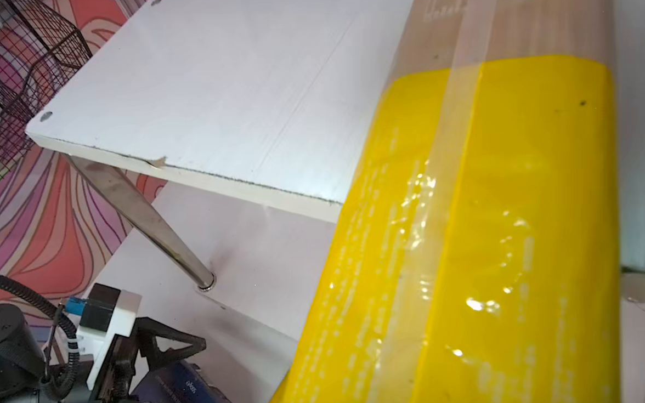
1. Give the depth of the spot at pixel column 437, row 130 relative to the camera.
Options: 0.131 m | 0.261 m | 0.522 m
0.131 m
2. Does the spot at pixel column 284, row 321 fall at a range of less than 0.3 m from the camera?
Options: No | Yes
No
